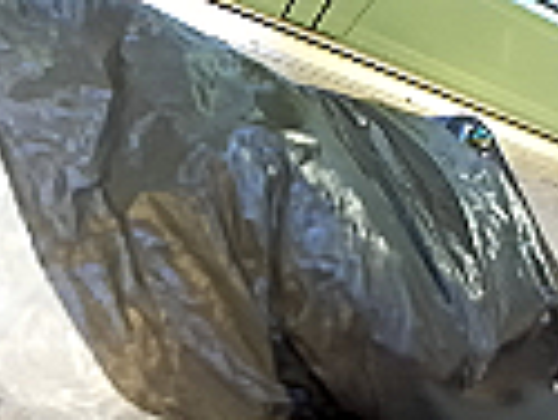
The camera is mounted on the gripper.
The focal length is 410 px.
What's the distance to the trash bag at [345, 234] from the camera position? 12.7 centimetres
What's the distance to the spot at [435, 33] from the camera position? 82.3 centimetres
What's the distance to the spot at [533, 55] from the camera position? 83.7 centimetres
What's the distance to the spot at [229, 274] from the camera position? 12.4 centimetres
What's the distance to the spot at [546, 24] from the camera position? 77.2 centimetres
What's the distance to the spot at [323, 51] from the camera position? 90.1 centimetres
